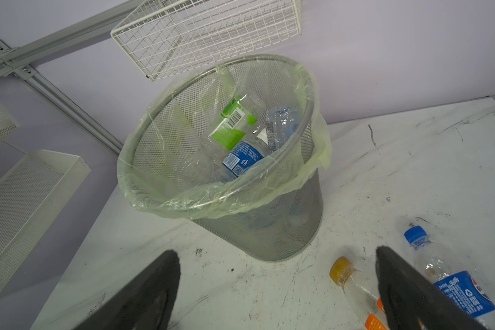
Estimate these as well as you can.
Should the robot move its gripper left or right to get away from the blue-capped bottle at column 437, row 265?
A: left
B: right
A: left
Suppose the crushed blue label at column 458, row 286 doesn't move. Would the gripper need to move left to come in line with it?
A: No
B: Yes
A: No
